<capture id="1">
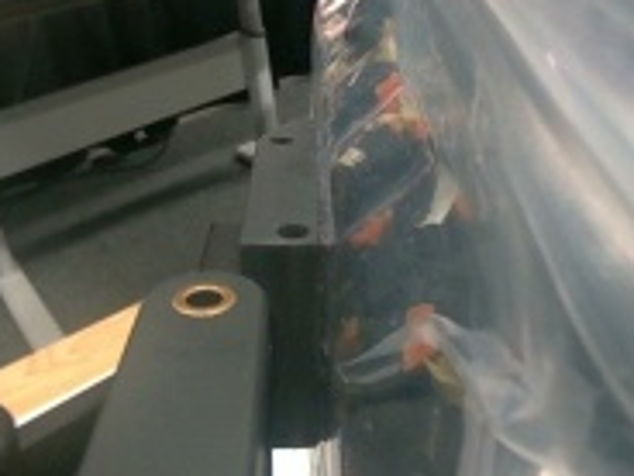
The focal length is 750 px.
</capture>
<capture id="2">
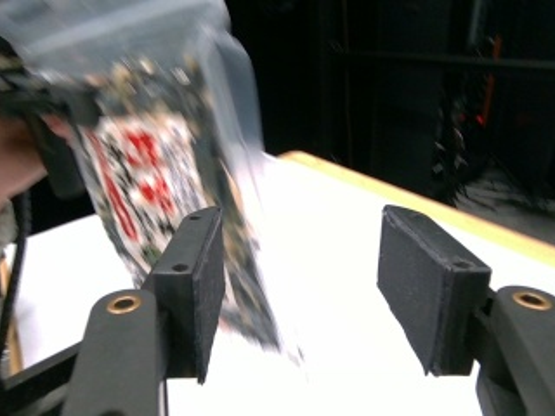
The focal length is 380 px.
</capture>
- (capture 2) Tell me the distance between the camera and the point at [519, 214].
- 5.8 feet
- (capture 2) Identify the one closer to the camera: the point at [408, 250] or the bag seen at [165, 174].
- The point at [408, 250]
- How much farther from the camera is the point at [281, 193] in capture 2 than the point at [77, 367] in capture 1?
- 0.5 feet
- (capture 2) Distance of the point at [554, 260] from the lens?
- 1.5 feet
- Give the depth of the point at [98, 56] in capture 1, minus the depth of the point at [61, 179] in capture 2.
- 5.9 feet
